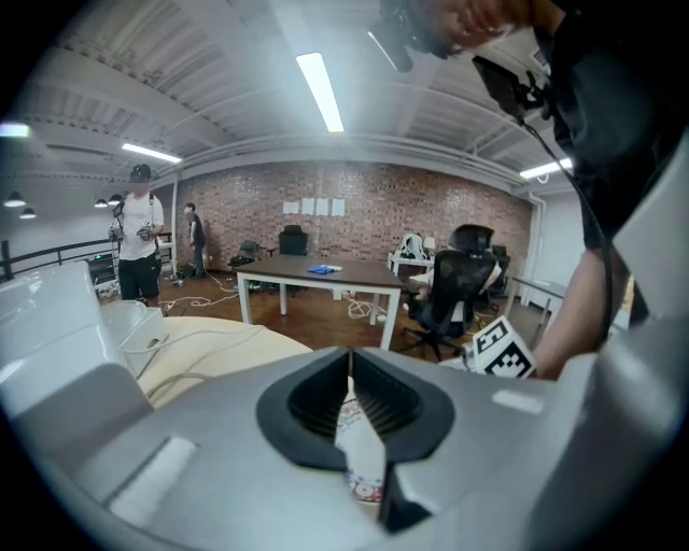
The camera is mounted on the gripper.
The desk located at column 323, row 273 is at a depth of 110 centimeters.
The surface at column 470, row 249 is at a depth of 89 centimeters.
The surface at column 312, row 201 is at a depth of 276 centimeters.
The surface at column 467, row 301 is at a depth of 104 centimeters.
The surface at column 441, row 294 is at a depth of 106 centimeters.
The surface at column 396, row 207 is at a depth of 274 centimeters.
